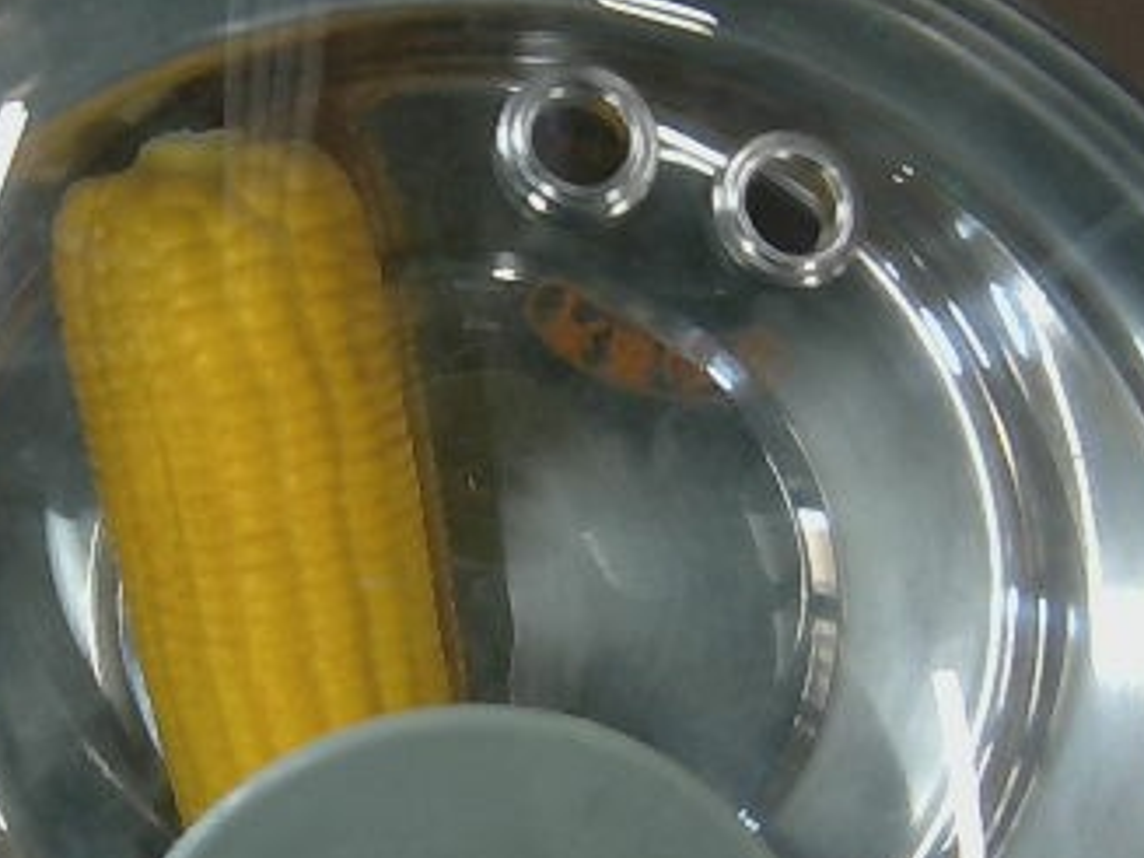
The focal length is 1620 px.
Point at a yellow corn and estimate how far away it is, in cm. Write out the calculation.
Pixel: (232, 334)
Opposite edges: (103, 497), (406, 424)
Apparent span = √((406 − 103)² + (497 − 424)²) = 312 px
Physical span ≈ 4.8 cm
Distance from the camera = focal length × physical span ÷ apparent span = 1620 × 4.8 ÷ 312 = 24.9 cm
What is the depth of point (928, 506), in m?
0.25
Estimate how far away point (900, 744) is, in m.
0.27
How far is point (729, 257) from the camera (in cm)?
23.7
